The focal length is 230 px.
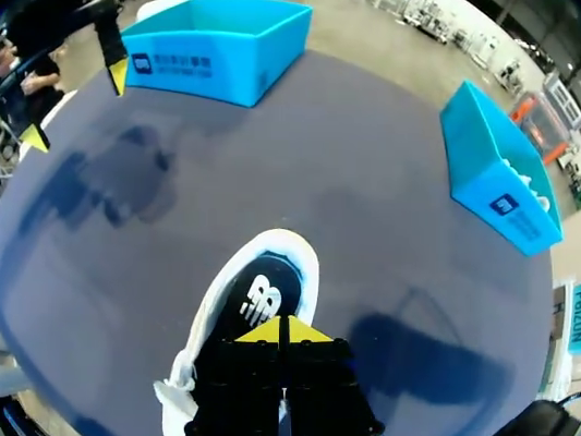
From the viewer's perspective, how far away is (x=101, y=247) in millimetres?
239

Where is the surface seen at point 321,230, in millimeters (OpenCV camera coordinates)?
(40, 16, 296)

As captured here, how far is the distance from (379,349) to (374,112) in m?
0.430

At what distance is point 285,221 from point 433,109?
0.541 meters

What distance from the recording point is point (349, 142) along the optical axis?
0.370m

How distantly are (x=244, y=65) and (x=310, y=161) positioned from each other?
0.186 metres

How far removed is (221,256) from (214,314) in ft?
0.350

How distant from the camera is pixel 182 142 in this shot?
0.323m

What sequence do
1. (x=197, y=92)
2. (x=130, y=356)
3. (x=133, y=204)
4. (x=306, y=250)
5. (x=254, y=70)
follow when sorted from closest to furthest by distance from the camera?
(x=306, y=250) → (x=130, y=356) → (x=133, y=204) → (x=254, y=70) → (x=197, y=92)

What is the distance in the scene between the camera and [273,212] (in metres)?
0.297

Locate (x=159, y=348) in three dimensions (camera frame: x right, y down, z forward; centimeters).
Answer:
(-15.4, 15.1, 20.6)

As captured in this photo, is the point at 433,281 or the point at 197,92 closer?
the point at 433,281

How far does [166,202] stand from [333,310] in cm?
25.9

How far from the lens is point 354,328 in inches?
9.91

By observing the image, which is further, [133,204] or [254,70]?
[254,70]

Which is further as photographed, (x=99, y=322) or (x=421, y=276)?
(x=421, y=276)

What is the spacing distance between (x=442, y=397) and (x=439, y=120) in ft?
2.026

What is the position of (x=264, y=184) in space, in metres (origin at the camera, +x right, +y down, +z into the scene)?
(-0.036, -0.046, 0.311)

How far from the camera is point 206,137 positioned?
1.088 ft

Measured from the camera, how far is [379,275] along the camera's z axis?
284 millimetres

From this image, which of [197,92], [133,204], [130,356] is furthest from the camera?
[197,92]

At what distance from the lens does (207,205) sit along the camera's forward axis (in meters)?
0.287

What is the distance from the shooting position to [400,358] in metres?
0.241
